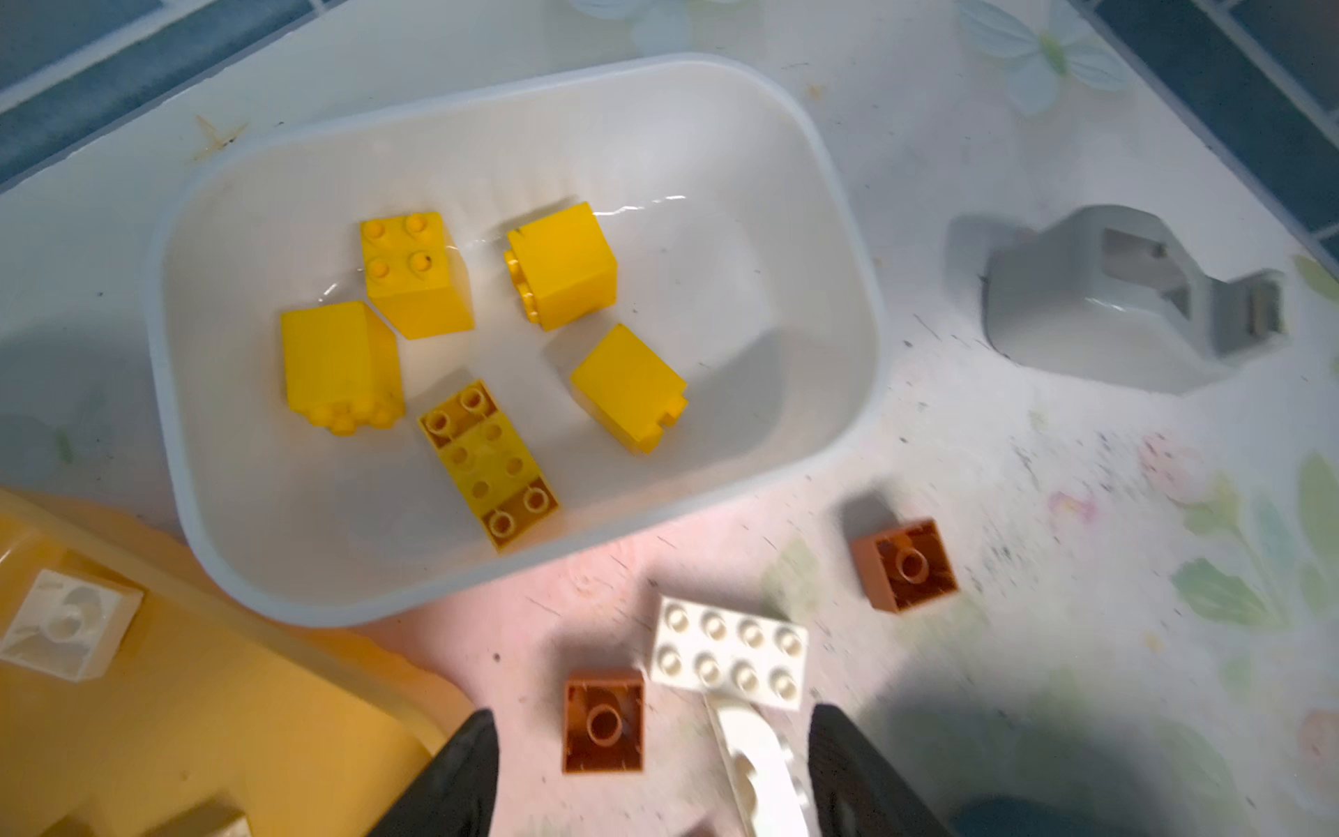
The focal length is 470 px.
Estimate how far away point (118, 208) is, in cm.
22.2
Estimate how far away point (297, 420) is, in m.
0.205
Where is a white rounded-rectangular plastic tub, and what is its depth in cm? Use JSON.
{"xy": [833, 290], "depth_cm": 19.3}
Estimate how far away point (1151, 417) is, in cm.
25.6
